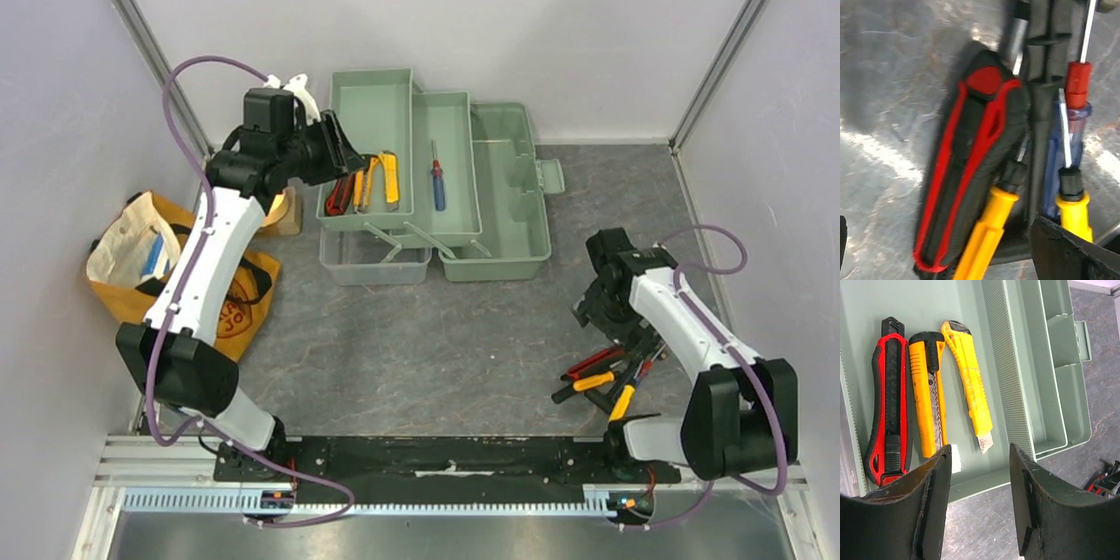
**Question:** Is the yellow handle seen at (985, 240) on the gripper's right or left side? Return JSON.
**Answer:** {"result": "right"}

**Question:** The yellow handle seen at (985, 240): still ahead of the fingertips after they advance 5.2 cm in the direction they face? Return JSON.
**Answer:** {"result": false}

